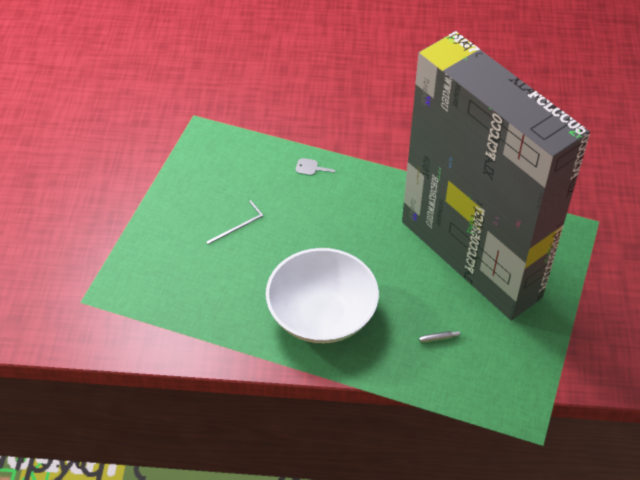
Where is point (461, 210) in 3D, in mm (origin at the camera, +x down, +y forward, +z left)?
(-34, 1234, -163)

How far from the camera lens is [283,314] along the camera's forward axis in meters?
1.259

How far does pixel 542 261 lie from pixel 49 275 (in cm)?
59.2

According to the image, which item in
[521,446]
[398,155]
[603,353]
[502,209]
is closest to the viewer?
[502,209]

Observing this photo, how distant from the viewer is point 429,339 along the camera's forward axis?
4.082 ft

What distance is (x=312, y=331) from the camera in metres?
1.256

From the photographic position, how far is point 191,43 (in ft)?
5.174

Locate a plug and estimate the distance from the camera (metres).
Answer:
[438, 337], 1.245 metres

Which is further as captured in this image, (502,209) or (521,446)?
(521,446)

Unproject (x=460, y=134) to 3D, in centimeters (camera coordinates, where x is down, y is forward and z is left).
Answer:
(-11.4, 115.7, -15.2)

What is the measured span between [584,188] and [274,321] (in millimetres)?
453

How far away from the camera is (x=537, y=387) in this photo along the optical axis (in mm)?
1215

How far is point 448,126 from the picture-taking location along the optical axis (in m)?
1.167

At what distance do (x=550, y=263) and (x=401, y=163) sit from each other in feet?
0.925

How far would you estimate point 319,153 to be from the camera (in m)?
1.440

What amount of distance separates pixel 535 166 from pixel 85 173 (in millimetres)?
627

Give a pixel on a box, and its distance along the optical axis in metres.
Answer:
(489, 172), 1.149 metres

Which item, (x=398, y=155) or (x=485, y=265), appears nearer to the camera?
(x=485, y=265)

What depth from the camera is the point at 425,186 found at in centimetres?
127.2
